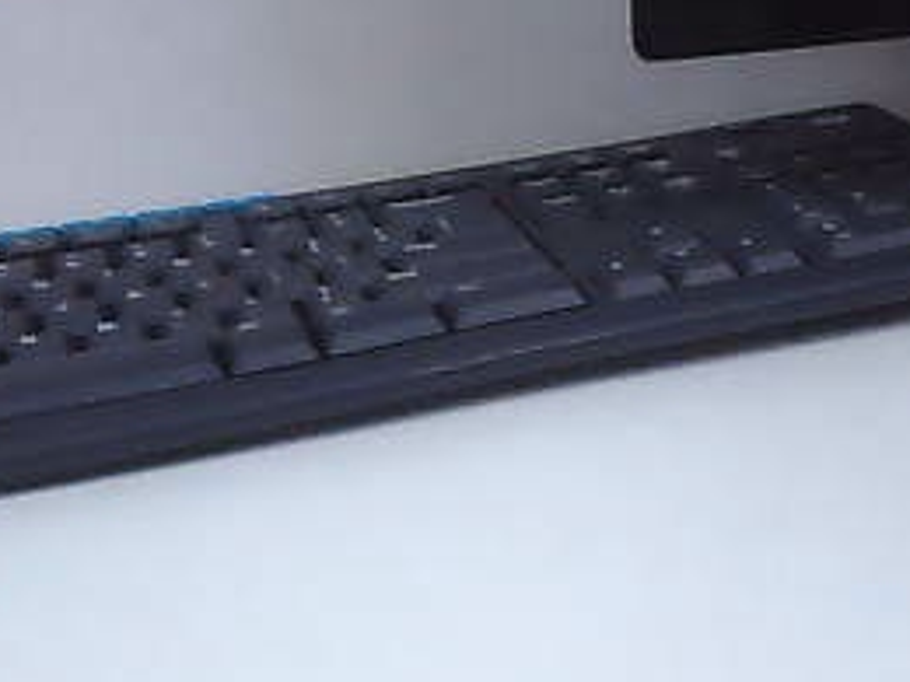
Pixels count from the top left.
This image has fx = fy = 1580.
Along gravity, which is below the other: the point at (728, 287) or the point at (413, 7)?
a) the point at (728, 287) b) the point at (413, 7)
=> a
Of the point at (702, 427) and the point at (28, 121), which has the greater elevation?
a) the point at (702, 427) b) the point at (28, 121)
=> b
